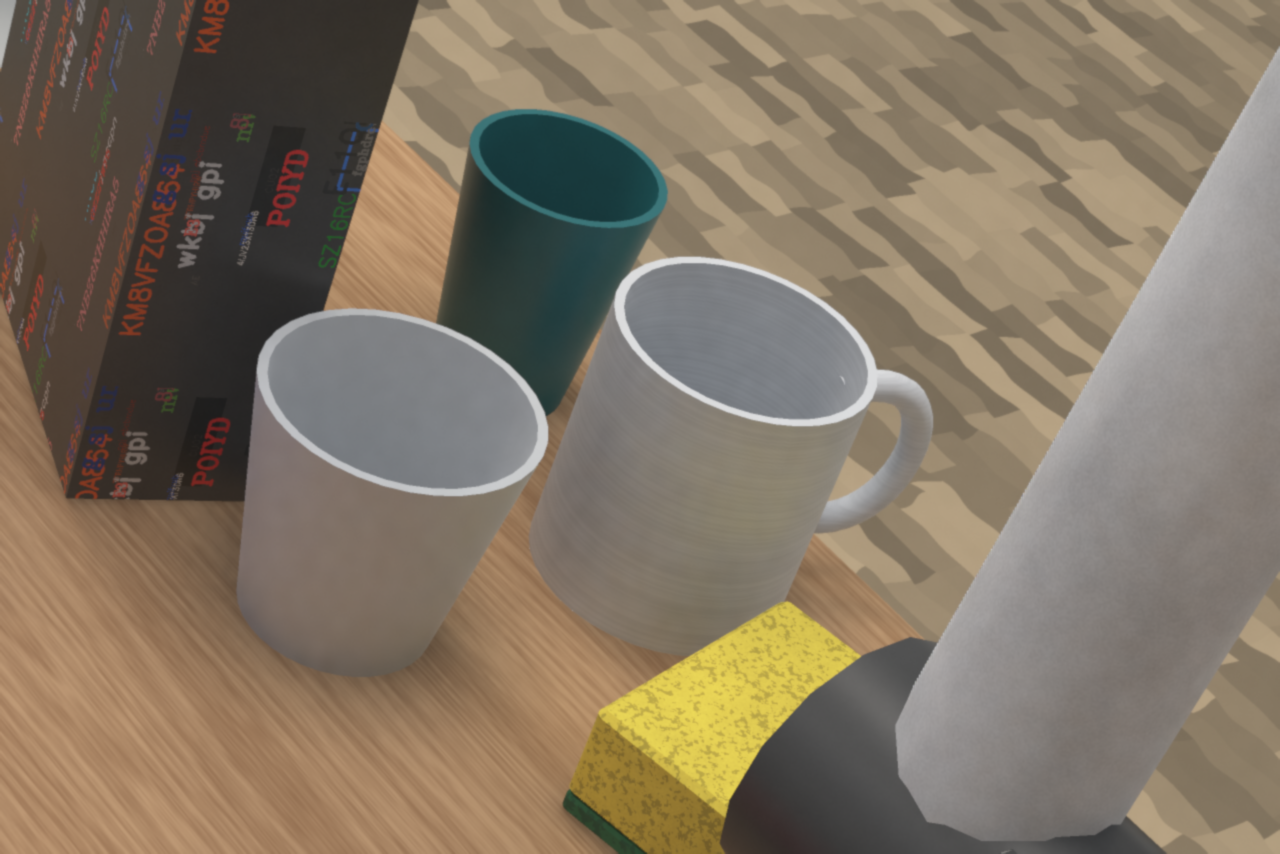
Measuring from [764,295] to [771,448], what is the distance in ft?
0.254

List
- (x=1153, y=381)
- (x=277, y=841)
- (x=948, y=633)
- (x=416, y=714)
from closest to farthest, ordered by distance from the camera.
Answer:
(x=1153, y=381)
(x=948, y=633)
(x=277, y=841)
(x=416, y=714)

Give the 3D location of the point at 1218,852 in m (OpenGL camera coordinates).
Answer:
(0.460, -0.338, -2.545)

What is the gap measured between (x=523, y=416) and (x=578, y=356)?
0.122 m

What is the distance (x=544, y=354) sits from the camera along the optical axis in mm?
1025

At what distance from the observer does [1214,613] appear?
0.701m

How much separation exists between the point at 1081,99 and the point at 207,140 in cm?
275.2

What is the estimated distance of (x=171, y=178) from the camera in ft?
2.888

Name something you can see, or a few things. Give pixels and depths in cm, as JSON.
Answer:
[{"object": "mug", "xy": [703, 478], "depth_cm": 93.3}]

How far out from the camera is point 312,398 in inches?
36.57

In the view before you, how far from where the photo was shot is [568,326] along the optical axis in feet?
3.342

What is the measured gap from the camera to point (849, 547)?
2.724 meters

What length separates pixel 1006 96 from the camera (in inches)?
137.59

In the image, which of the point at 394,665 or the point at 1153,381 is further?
the point at 394,665

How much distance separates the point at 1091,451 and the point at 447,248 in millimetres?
455

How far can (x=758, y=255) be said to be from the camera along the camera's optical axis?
120.60 inches

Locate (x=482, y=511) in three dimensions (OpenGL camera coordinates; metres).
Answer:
(-0.043, -0.023, -0.881)

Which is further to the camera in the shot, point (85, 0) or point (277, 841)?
point (85, 0)
